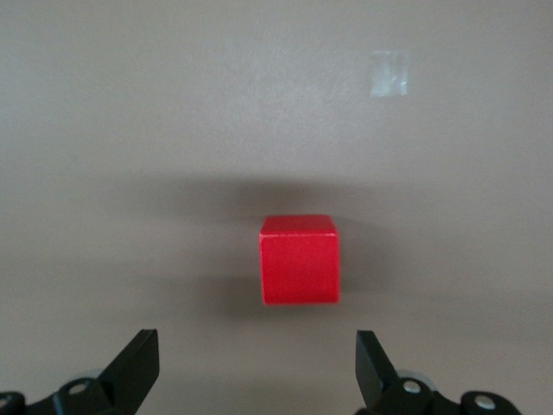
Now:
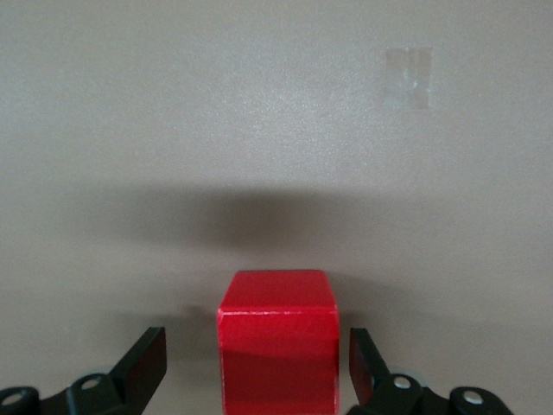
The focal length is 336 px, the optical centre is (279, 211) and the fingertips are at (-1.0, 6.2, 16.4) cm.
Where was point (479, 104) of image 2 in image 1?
[443, 91]
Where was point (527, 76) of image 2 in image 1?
[479, 70]
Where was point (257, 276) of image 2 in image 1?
[282, 218]
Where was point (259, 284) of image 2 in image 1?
[284, 222]
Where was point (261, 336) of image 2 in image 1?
[288, 251]
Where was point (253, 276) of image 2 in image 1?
[279, 218]
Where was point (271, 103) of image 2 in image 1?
[290, 94]
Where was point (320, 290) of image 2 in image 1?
[327, 224]
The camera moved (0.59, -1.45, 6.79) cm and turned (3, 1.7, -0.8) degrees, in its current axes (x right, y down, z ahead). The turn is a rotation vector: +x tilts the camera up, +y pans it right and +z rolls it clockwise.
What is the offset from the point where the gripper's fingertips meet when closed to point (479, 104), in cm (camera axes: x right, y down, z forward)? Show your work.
Same point in image 1: (443, 91)
Lens distortion: small
Without the rotation = (443, 91) rotated by (-3, -1.7, 0.8) degrees = (430, 114)
Parallax in x = 430 − 479 = -49 px
Pixels from centre = 430 − 279 = 151 px
Depth = (focal length × move right − pixels from centre × move ahead) ÷ parallax = (336 × 0.59 − 151 × 6.79) ÷ (-49) = (198.24 − 1025.29) ÷ (-49) = -827.05 ÷ (-49) = 16.9 cm
Right of the camera ≈ 10.2 cm
Down from the camera ≈ -5.5 cm
From the fingertips = (right, down, depth) − fingertips = (10.2, -5.5, 16.9) − (-1.0, 6.2, 16.4) = (11.2, -11.7, 0.5) cm
Between the fingers? no
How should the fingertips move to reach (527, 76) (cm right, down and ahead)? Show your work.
Same point in image 1: (479, 70)
Lens distortion: small
Without the rotation = (479, 70) rotated by (-3, -1.7, 0.8) degrees = (464, 95)
Parallax in x = 464 − 527 = -63 px
Pixels from centre = 464 − 279 = 185 px
Depth = (focal length × move right − pixels from centre × move ahead) ÷ parallax = (336 × 0.59 − 185 × 6.79) ÷ (-63) = (198.24 − 1256.15) ÷ (-63) = -1057.91 ÷ (-63) = 16.8 cm
Right of the camera ≈ 12.6 cm
Down from the camera ≈ -6.8 cm
From the fingertips = (right, down, depth) − fingertips = (12.6, -6.8, 16.8) − (-1.0, 6.2, 16.4) = (13.6, -13.0, 0.4) cm
Between the fingers? no
